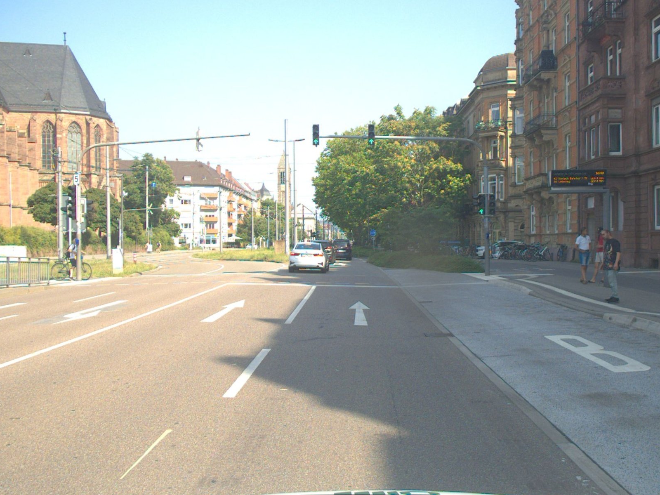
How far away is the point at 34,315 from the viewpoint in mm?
14445

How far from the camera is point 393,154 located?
225 feet

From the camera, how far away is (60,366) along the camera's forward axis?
820 cm

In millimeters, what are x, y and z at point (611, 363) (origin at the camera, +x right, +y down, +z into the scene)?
(3460, 1357, 8080)

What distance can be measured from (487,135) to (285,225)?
87.1 ft

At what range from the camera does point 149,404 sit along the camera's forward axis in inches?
249

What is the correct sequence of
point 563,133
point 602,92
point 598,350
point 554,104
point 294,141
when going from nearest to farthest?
point 598,350 < point 602,92 < point 563,133 < point 554,104 < point 294,141

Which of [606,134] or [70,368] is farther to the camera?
[606,134]

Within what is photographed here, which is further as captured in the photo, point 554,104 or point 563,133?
point 554,104

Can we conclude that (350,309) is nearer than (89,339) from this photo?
No

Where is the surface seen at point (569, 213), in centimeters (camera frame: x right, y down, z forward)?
(1494, -202, 4104)

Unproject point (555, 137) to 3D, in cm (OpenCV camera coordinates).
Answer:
(1451, -670, 4236)

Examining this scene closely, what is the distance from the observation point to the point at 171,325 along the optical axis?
12064 millimetres

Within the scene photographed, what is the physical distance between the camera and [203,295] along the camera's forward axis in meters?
18.2

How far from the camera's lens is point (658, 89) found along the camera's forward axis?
92.8ft

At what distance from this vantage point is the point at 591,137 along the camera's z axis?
3331 cm

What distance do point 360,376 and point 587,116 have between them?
98.3ft

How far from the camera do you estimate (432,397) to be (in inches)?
262

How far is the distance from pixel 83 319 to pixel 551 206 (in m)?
36.6

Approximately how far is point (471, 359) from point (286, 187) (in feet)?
133

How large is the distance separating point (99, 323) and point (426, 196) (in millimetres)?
60725

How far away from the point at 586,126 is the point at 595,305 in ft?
72.0

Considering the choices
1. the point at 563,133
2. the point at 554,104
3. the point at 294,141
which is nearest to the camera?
the point at 563,133
